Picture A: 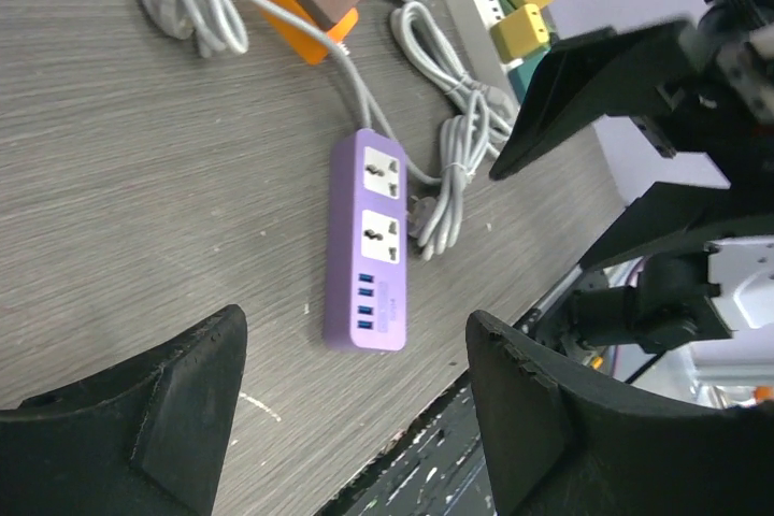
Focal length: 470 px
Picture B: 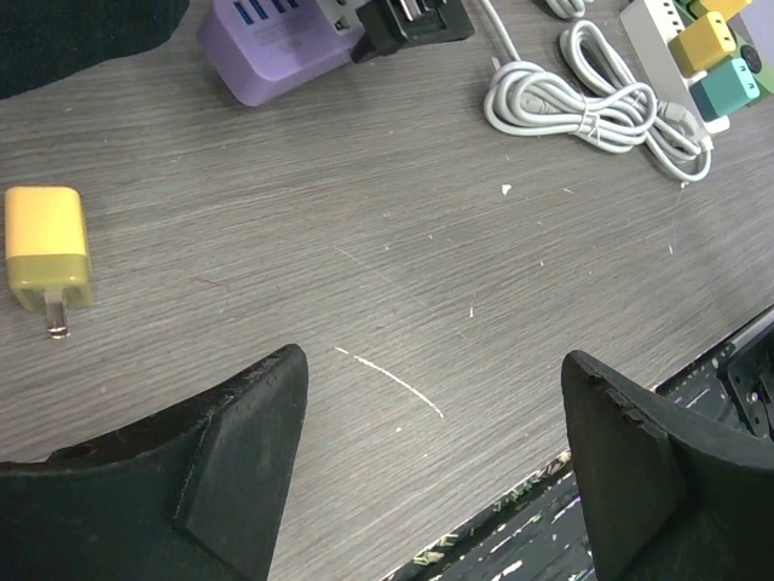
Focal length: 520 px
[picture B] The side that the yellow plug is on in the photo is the left.
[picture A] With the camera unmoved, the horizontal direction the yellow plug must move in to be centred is left.
